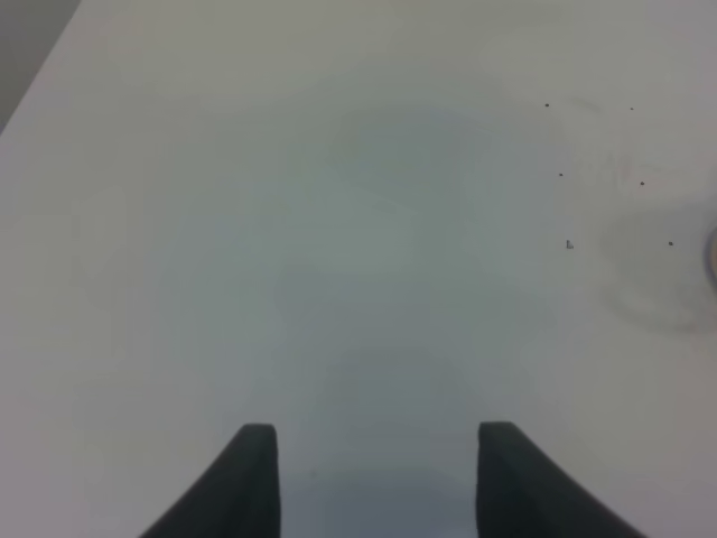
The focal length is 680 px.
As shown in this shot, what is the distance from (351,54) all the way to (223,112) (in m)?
0.11

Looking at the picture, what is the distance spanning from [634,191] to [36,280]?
39.3 cm

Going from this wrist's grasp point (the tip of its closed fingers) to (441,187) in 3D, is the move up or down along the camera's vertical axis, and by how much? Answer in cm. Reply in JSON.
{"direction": "up", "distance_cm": 8.9}

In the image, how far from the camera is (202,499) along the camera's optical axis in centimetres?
9.3

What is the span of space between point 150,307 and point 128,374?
0.04 m

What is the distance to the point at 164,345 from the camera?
0.40 meters

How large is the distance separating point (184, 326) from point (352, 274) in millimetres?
106

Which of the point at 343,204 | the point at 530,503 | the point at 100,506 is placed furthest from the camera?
the point at 343,204

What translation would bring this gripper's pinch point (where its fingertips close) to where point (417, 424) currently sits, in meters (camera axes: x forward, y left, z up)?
(0.253, -0.026, -0.053)

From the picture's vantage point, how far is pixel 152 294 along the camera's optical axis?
414 mm

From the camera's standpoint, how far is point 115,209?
1.467ft

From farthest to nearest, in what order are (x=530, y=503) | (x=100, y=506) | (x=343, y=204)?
(x=343, y=204)
(x=100, y=506)
(x=530, y=503)

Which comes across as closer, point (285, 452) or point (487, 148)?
point (285, 452)

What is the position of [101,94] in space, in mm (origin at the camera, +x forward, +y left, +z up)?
(503, 193, 131)

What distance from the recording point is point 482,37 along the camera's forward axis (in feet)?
1.80

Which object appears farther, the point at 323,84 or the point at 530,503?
the point at 323,84

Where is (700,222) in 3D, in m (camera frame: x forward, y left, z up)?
(0.457, -0.224, 0.034)

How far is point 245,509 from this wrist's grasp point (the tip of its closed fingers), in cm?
3.4

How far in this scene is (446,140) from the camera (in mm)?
488

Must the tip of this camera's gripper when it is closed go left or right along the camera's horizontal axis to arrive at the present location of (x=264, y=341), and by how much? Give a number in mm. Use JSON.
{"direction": "left", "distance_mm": 62}

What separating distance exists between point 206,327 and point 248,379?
43 mm

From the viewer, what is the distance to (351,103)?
0.51 m

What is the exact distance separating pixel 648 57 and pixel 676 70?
0.077 feet

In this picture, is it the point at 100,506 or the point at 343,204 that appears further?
the point at 343,204

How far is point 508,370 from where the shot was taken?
396 mm

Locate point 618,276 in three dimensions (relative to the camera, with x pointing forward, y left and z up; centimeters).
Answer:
(43.3, -16.1, -0.2)

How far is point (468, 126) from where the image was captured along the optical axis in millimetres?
497
